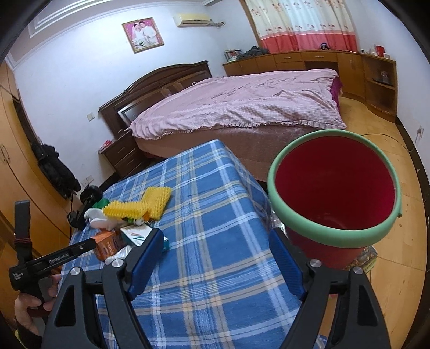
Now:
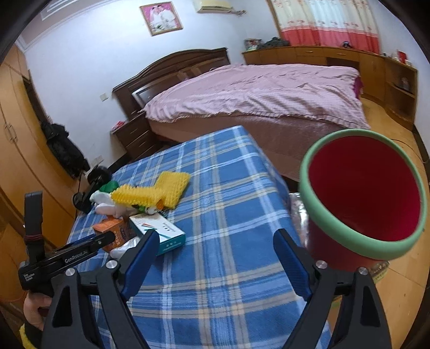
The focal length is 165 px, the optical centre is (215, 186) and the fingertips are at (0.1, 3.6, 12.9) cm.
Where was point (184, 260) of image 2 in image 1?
[169, 262]
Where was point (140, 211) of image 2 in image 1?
[130, 223]
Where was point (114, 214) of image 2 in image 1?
[107, 227]
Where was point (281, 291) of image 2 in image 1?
[253, 282]
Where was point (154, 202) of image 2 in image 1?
[141, 214]
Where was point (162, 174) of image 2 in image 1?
[148, 190]
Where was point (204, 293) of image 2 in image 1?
[186, 289]
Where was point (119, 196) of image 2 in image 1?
[110, 211]
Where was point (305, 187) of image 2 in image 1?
[270, 189]
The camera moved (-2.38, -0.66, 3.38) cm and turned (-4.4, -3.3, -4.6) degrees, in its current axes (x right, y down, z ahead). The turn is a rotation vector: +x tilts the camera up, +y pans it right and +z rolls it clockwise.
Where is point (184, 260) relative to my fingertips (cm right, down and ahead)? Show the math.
Same point in image 1: (169, 262)
Lens distortion: too large to triangulate
Depth by eye ≈ 20.1 cm
Right of the camera ≈ -4.1 cm
Down from the camera ≈ 9.8 cm
From the fingertips = (right, down, depth) - fingertips = (-4.1, 9.8, 20.1) - (0.1, 3.6, 12.9) = (-4.2, 6.2, 7.2) cm
Between the fingers? no
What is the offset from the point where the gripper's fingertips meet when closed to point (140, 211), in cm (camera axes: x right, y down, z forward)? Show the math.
Same point in image 1: (130, 223)
Lens distortion: too large to triangulate
Depth by eye ≈ 25.7 cm
Right of the camera ≈ -12.6 cm
Down from the camera ≈ 4.2 cm
From the fingertips = (right, down, depth) - fingertips = (-12.6, 4.2, 25.7) - (0.1, 3.6, 12.9) = (-12.7, 0.6, 12.8) cm
Between the fingers? no
